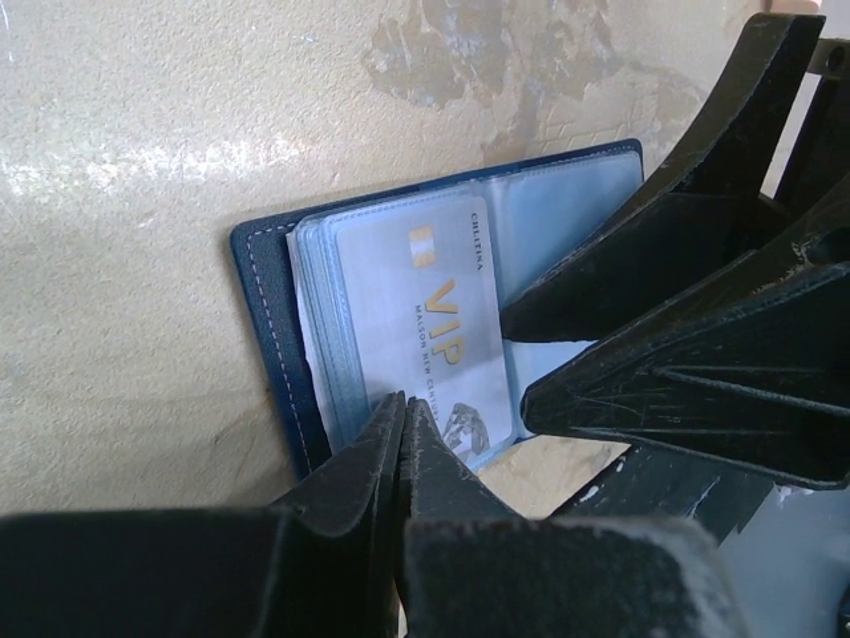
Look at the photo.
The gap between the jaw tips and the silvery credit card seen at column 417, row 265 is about 1.6 inches.
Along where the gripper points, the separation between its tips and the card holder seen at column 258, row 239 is 0.7 inches.
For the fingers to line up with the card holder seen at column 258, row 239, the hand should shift 1.4 inches to the left.
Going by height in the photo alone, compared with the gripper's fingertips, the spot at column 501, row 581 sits lower.
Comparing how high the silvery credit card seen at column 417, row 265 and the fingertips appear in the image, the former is higher.
